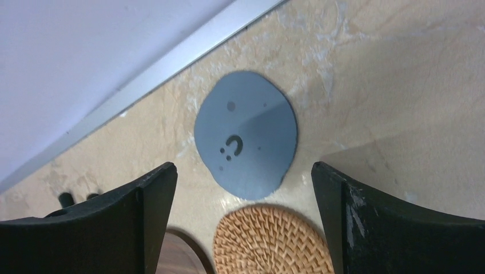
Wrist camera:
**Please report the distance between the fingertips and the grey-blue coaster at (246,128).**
The fingertips are 0.034 m from the grey-blue coaster at (246,128).

